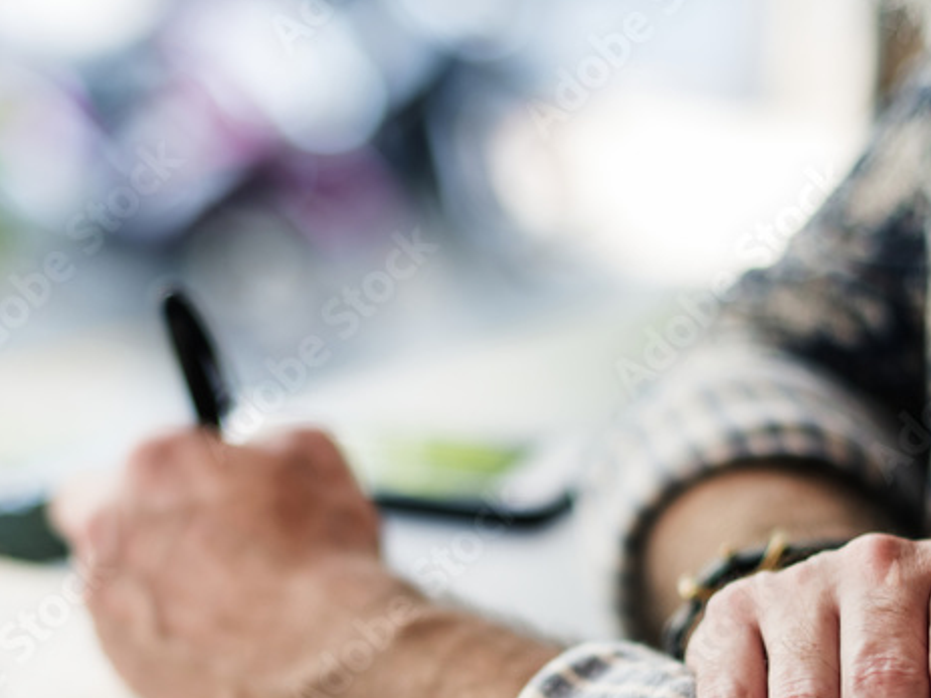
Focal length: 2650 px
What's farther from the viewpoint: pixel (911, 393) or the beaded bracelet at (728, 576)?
Looks like pixel (911, 393).
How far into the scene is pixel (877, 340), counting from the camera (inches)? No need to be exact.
36 inches or so.
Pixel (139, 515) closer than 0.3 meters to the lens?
No
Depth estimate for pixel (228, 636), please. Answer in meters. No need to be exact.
Around 0.76 meters.
